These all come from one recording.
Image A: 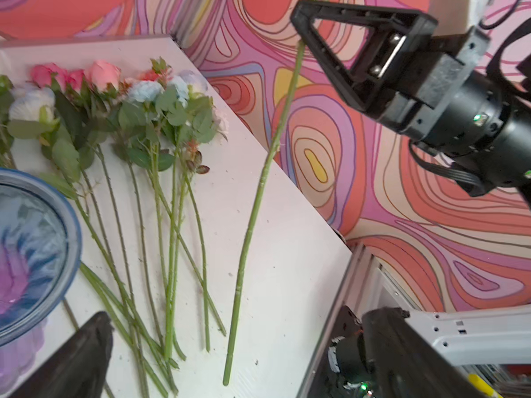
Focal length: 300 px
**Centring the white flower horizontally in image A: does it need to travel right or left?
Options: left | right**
right

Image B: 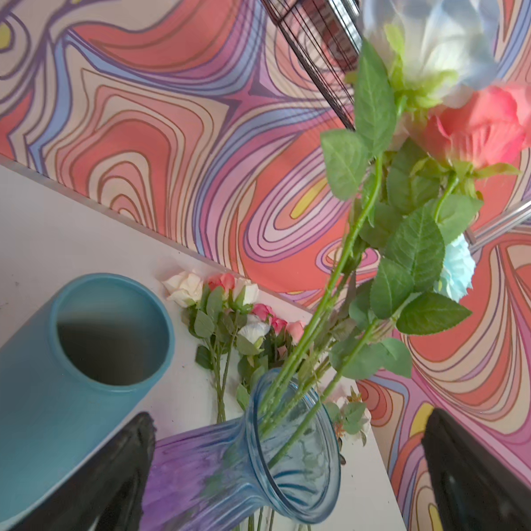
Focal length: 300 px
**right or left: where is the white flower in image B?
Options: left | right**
left

